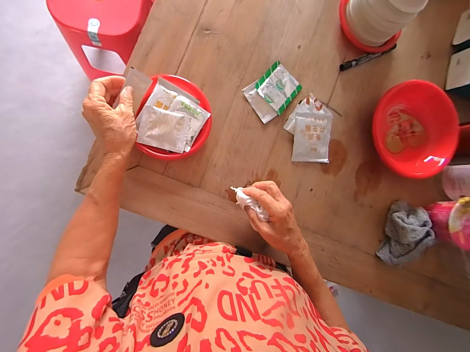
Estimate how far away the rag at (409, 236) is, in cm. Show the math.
Opposite edges: (401, 200), (401, 264)
Physical span across the view ≈ 13.0 cm
Apparent span = 264 − 200 = 64 px
Focal length ≈ 220 px
Depth = focal length × physical span / apparent span = 220 × 13.0 / 64 = 44.7 cm
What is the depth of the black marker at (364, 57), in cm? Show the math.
Opposite edges: (339, 68), (396, 45)
Physical span across the view ≈ 12.7 cm
Apparent span = √((396 − 339)² + (68 − 45)²) = 61 px
Depth = focal length × physical span / apparent span = 220 × 12.7 / 61 = 45.8 cm
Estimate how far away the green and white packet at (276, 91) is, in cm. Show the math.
Opposite edges: (264, 73), (290, 102)
Physical span across the view ≈ 7.6 cm
Apparent span = √((290 − 264)² + (102 − 73)²) = 39 px
Depth = focal length × physical span / apparent span = 220 × 7.6 / 39 = 42.9 cm
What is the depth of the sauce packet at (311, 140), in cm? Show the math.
Opposite edges: (311, 112), (311, 162)
Physical span across the view ≈ 9.9 cm
Apparent span = 162 − 112 = 50 px
Depth = focal length × physical span / apparent span = 220 × 9.9 / 50 = 43.6 cm
